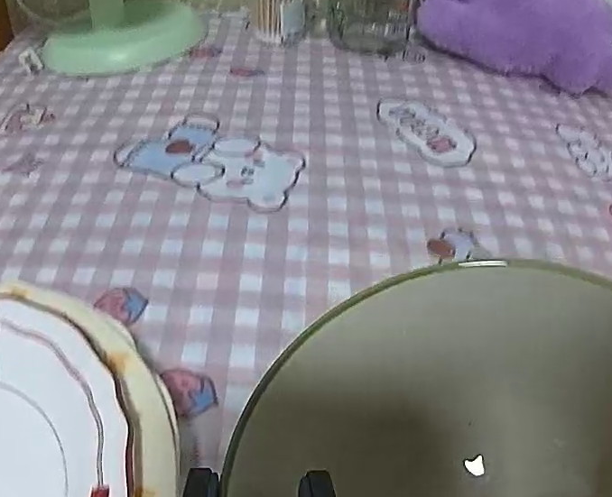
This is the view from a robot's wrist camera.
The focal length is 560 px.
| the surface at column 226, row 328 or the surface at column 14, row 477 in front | The surface at column 14, row 477. |
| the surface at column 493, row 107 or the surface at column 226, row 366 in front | The surface at column 226, row 366. |
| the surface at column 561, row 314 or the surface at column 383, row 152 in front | The surface at column 561, row 314. |
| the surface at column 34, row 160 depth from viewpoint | 37.8 cm. |
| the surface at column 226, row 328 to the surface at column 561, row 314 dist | 17.9 cm. |
